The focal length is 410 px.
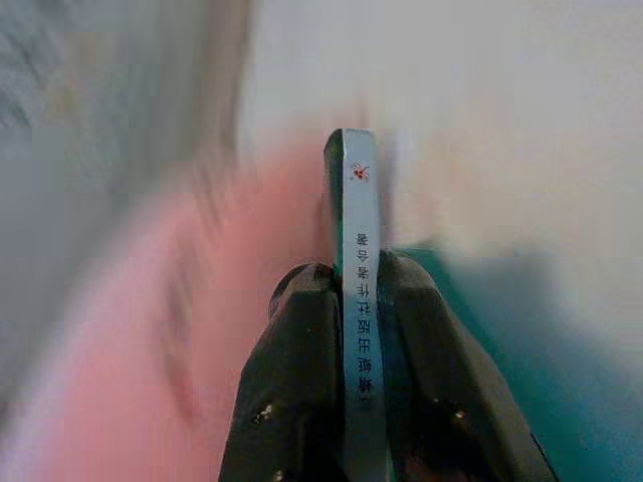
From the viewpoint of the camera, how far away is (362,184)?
0.100m

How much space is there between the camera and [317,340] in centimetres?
6.5

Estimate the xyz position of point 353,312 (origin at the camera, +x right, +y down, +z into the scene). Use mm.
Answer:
(7, 15, 83)

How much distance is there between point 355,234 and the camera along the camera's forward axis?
0.305 feet

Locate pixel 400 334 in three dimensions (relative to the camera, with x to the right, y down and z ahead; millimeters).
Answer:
(13, 16, 68)

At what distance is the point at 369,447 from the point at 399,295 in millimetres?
28

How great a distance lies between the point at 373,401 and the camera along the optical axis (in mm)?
76

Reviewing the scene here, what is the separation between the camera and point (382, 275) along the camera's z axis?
3.43 inches

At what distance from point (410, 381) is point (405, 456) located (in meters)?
0.013

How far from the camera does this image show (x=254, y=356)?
0.068 metres

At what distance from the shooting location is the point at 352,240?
0.092 m

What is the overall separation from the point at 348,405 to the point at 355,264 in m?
0.029

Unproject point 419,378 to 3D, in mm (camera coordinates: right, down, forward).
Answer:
(15, 21, 61)

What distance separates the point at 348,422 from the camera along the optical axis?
73mm

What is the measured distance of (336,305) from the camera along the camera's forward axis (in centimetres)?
7.5
